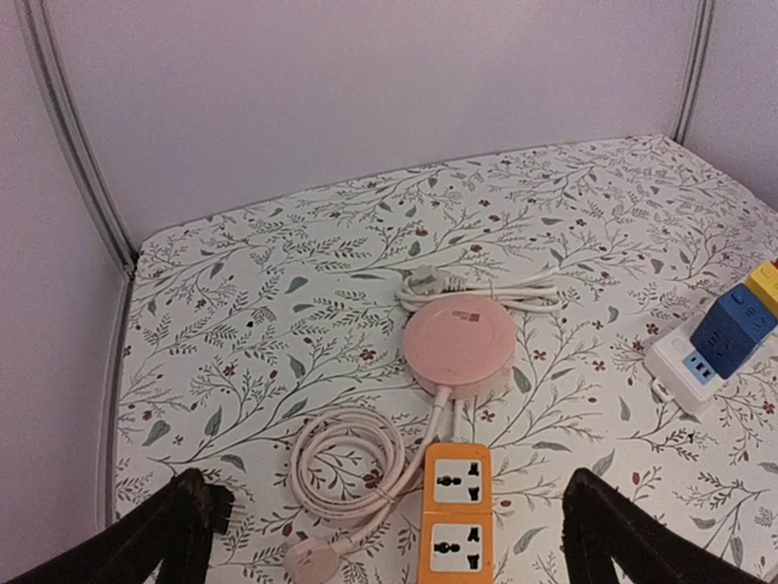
Measured in the wrist cam image, the yellow plug block at 457,522's vertical distance from the end effector's aim line is sixteen centimetres down.
Relative to the jaws, the side-to-side position of the yellow plug block at 457,522 is five centimetres to the right.
Only counting the approach direction, the pink round reel is forward of the fingertip plane by twenty-four centimetres.
The off-center distance of the pink round reel from the gripper centerline is six centimetres to the right.
